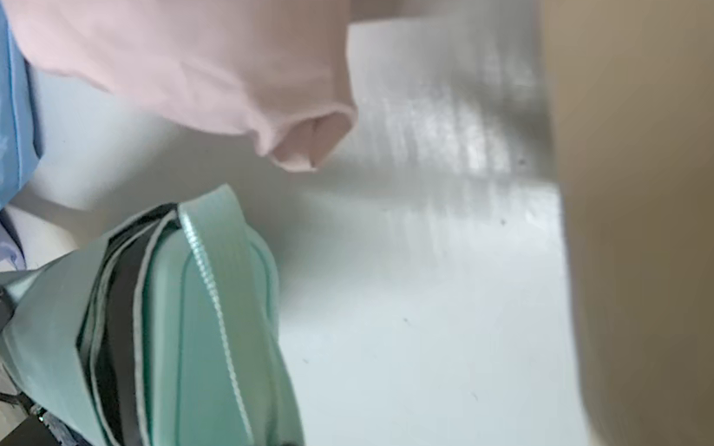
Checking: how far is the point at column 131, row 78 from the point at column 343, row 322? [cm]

9.9 centimetres

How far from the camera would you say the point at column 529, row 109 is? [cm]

10.0 centimetres

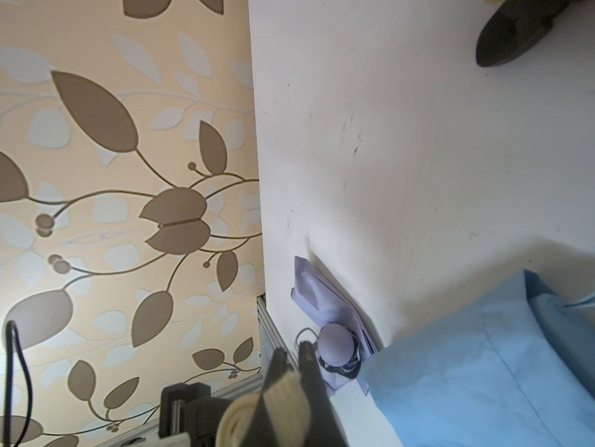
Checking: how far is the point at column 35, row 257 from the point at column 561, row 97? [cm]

72.3 centimetres

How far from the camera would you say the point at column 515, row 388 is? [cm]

13.2 centimetres

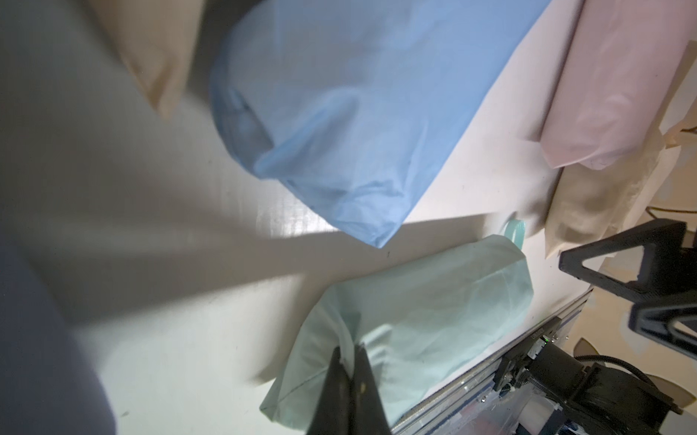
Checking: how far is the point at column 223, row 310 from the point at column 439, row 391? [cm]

28.2 centimetres

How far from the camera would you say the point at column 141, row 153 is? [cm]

7.1 centimetres

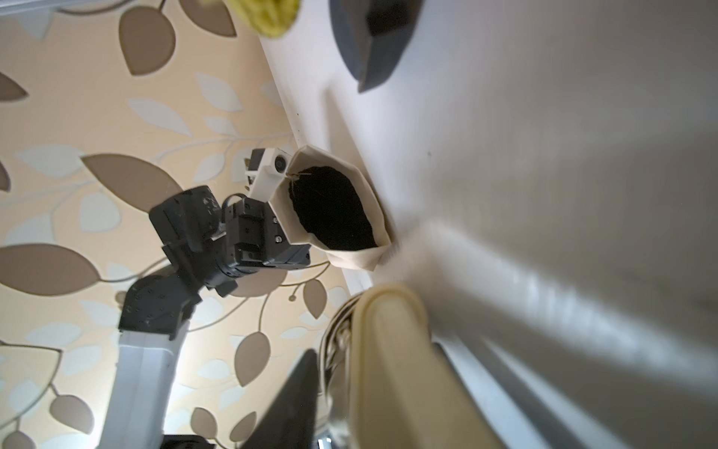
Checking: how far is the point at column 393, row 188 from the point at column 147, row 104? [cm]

50.4 centimetres

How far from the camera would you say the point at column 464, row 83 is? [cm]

5.0 centimetres

